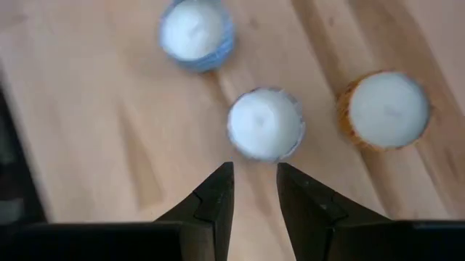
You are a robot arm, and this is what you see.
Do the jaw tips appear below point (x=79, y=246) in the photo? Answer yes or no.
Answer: No.
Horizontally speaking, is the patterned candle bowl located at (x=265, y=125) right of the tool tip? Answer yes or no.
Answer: Yes
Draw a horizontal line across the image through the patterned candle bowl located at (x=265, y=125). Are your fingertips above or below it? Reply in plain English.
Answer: The fingertips appear below the patterned candle bowl located at (x=265, y=125) in the image.
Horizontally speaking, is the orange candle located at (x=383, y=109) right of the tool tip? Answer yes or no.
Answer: Yes
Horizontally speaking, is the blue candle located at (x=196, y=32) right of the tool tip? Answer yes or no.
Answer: No
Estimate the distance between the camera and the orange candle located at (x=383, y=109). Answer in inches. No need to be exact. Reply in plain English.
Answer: It's about 7 in away.
